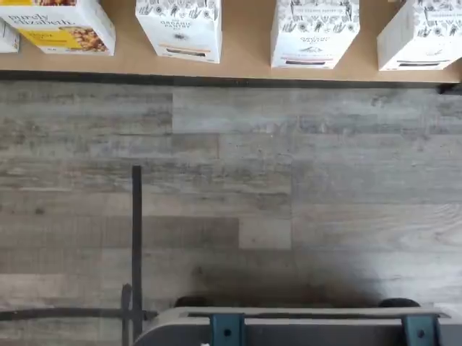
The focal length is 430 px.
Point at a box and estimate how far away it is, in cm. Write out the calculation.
Position in the image: (63, 27)
Opposite edges: (15, 27), (114, 27)
Size in pixels = 114 - 15 = 99 px
Actual size ~ 16.9 cm
Distance from the camera = focal length * actual size / size in pixels = 430 * 16.9 / 99 = 73.4 cm
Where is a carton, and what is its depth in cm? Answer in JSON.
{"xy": [313, 32], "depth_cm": 65.1}
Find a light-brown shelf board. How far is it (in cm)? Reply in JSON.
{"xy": [247, 18], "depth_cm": 83.7}
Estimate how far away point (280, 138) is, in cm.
89.4
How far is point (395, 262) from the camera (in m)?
0.88
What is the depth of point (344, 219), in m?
0.88
